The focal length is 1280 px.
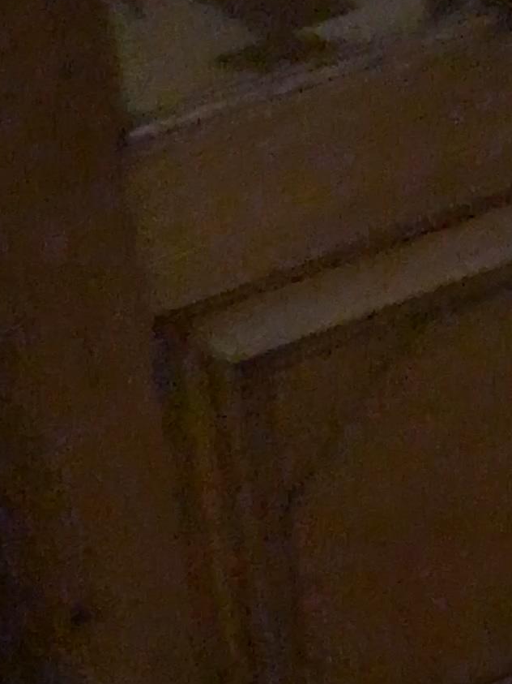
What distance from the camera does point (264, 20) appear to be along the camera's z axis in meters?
4.11

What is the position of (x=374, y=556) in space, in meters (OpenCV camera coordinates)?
(0.12, 0.22, 1.29)

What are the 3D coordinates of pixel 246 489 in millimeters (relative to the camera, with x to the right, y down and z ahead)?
(-8, 134, 1166)

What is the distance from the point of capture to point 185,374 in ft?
3.54

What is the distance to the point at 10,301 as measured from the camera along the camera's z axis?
0.96 m

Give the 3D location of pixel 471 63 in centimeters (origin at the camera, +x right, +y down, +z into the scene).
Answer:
(17, -22, 106)

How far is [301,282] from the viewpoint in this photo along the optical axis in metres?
1.09

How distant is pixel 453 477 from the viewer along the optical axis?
129cm

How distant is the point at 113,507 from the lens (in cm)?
110

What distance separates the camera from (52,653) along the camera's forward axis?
3.76 feet

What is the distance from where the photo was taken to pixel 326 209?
1.06 meters

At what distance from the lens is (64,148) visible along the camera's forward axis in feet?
3.03
